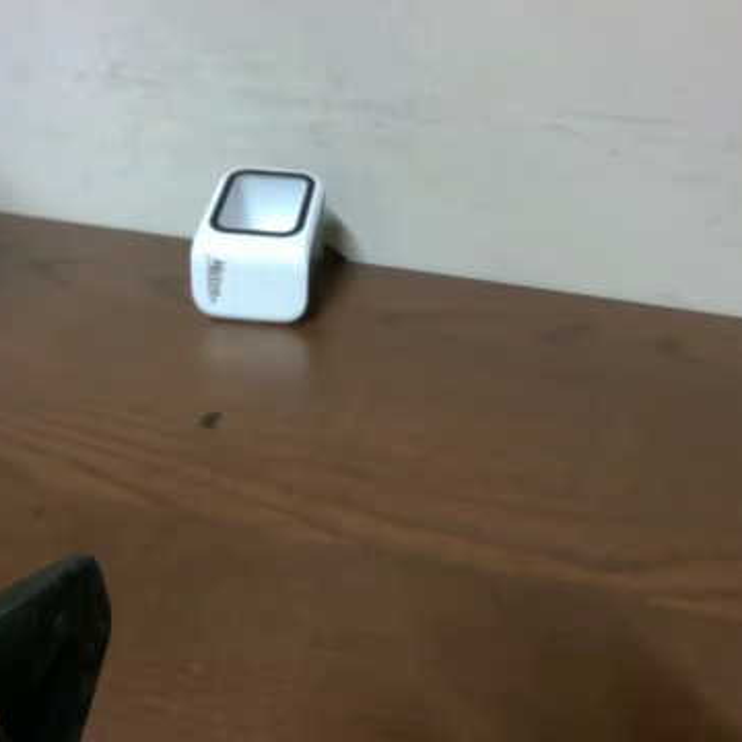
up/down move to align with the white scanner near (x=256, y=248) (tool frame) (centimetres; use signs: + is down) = 5.1
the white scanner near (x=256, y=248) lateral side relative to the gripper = left
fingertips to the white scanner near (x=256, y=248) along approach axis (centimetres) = 40.4
